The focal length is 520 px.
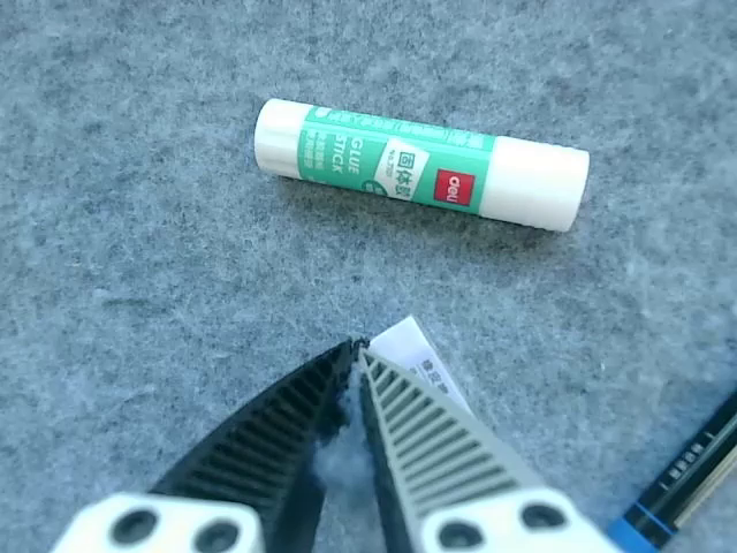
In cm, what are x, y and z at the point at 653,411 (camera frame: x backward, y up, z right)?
(-12.9, -3.3, 7.0)

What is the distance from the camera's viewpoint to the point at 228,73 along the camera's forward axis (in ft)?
0.496

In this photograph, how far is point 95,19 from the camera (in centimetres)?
16.1

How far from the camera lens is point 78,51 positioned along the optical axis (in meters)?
0.161

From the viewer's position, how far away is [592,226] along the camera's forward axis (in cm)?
13.3

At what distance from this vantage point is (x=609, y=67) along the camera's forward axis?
0.135m

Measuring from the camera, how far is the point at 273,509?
84 mm

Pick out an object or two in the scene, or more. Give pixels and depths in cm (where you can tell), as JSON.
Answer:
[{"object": "green-and-white glue stick", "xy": [420, 165], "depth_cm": 12.9}, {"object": "small white label", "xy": [415, 358]}]

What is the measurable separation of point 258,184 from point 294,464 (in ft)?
0.274

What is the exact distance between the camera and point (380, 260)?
5.57 inches

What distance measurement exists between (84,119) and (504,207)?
12.7 centimetres

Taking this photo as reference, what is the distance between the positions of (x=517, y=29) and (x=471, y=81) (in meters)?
0.018

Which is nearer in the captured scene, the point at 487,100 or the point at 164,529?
the point at 164,529

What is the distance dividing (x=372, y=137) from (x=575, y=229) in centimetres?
5.8

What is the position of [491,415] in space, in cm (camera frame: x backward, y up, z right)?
(-13.4, -3.6, 3.1)

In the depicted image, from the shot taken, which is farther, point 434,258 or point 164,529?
point 434,258

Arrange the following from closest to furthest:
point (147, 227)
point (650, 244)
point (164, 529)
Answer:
point (164, 529), point (650, 244), point (147, 227)

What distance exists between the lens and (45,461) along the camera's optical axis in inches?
5.97
